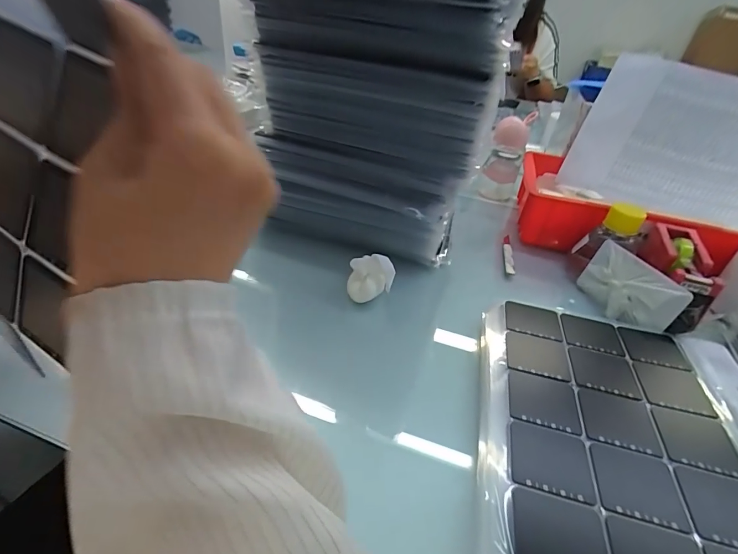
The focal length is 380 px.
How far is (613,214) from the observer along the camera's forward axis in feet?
1.608

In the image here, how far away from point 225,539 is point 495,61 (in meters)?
0.418

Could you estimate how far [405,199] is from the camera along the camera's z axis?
1.482 ft

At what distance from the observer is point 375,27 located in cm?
36.8

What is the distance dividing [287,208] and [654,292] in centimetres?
44.6

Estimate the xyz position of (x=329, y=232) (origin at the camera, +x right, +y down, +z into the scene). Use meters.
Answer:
(-0.054, -0.060, 0.522)

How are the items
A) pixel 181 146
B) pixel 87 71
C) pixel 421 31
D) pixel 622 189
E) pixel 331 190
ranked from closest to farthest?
pixel 181 146
pixel 87 71
pixel 421 31
pixel 331 190
pixel 622 189

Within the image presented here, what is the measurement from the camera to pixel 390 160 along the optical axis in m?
0.450

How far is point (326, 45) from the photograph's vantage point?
426 mm

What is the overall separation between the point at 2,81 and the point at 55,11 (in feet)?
0.230

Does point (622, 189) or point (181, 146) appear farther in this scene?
point (622, 189)

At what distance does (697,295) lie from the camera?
1.342 ft

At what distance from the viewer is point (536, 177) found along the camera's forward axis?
68.2 cm

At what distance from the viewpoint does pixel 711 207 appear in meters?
0.555

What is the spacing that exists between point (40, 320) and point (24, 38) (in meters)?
0.145

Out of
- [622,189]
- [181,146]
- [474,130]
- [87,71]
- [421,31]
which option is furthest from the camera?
[622,189]

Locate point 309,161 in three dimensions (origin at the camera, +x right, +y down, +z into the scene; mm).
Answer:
(-75, -145, 481)

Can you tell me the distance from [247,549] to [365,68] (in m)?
0.406

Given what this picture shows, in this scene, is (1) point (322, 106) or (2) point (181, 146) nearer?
(2) point (181, 146)

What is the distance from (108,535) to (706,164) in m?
0.772

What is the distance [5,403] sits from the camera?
0.530 metres

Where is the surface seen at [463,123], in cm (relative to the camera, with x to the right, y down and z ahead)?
(10.0, -16.4, 40.9)

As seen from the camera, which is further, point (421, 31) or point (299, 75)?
point (299, 75)
